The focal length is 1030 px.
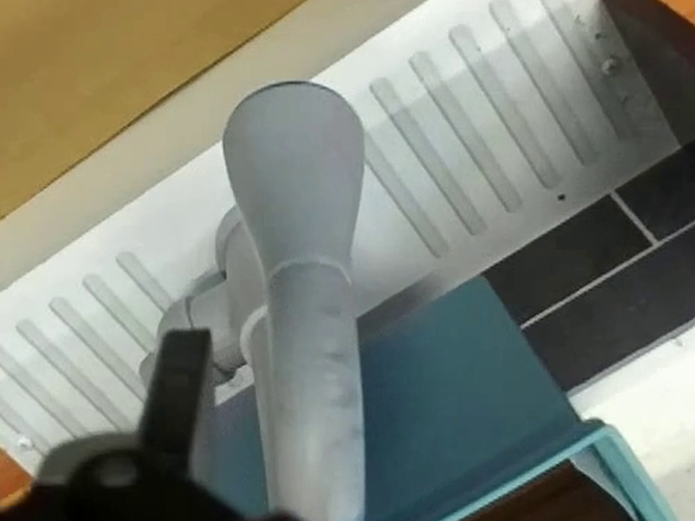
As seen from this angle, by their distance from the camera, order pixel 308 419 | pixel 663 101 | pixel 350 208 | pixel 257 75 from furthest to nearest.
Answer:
pixel 257 75
pixel 663 101
pixel 350 208
pixel 308 419

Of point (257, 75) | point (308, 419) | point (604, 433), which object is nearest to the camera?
point (308, 419)

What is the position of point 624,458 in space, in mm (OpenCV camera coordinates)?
(70, 51, 265)

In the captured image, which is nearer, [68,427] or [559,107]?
[559,107]

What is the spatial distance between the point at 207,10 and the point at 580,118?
0.180 metres

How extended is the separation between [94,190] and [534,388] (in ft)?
0.776

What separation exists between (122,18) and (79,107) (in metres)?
0.048

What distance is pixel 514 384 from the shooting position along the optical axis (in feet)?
0.994

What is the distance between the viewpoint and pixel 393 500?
0.283 meters

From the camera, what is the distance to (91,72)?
0.480 metres

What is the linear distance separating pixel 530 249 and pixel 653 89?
7.8cm

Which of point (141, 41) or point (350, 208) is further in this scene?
point (141, 41)

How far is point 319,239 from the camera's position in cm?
22.7

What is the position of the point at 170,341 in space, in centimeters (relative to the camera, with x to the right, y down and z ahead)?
(-2.6, 1.2, 14.9)

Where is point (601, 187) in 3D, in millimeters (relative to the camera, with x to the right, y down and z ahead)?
(102, -29, 415)

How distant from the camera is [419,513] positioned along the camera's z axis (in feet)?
0.893

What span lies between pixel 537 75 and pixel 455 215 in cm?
6.4

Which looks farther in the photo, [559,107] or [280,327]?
[559,107]

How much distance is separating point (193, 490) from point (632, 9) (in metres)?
0.299

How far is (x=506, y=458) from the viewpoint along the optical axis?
27.6 cm

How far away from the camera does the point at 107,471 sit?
0.112 m

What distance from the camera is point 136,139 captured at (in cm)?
47.3

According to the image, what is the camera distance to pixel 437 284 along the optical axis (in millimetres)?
426
